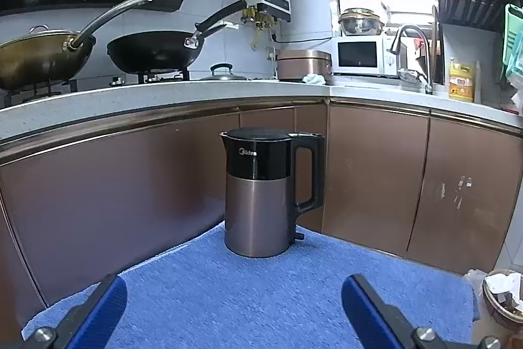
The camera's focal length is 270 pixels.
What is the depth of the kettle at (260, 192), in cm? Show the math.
Real span ~ 19.2 cm
Edge pixels: (226, 192), (323, 192)
Span in pixels = 323 - 226 = 97 px
Depth = focal length * real span / span in pixels = 270 * 19.2 / 97 = 53.4 cm
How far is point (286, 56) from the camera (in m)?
1.388
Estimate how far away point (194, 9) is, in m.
1.112
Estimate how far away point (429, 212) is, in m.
0.932
